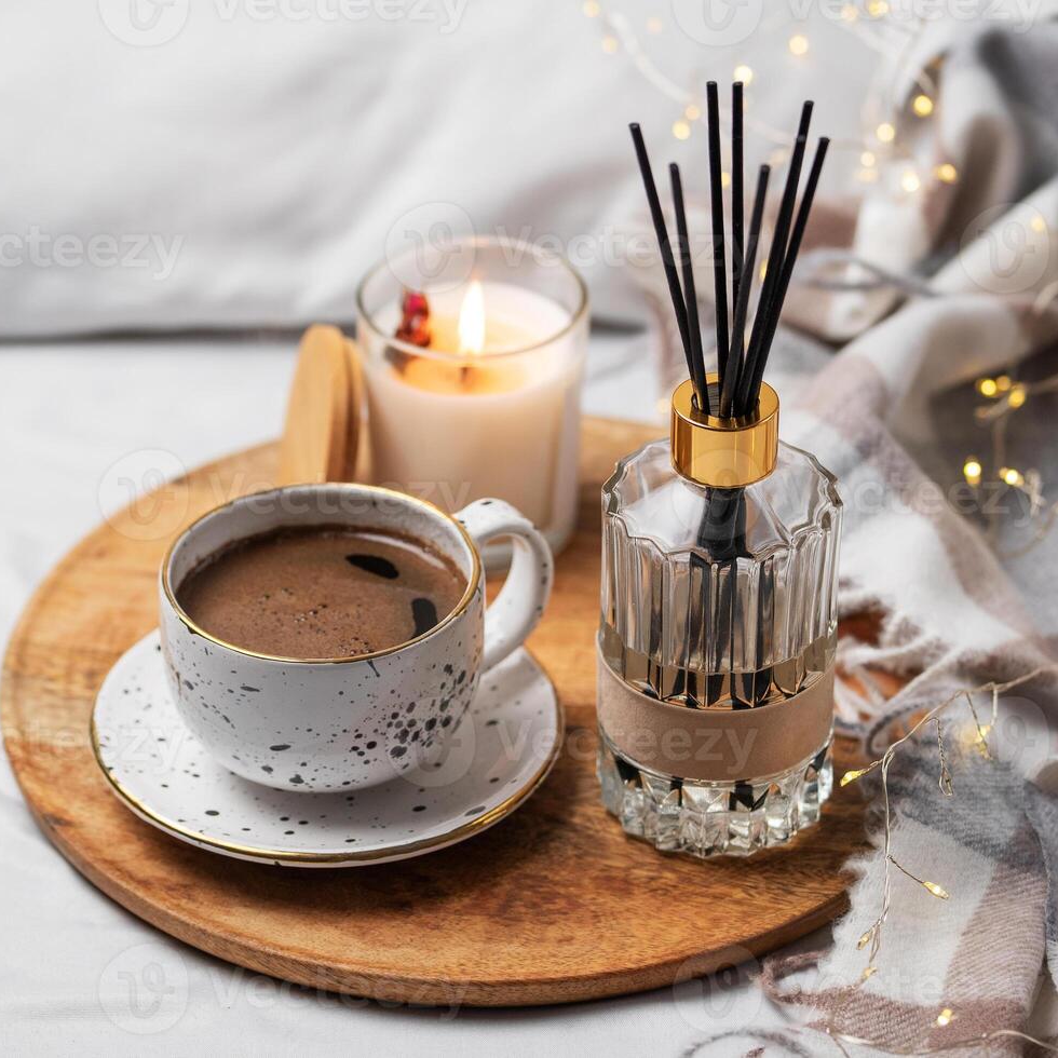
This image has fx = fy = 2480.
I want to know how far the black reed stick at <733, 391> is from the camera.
73.5 cm
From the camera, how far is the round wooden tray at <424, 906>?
77.5 cm
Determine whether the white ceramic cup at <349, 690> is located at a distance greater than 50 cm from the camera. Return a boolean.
True
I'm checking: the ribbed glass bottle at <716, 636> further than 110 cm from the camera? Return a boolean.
False
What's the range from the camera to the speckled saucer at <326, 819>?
79.1 cm
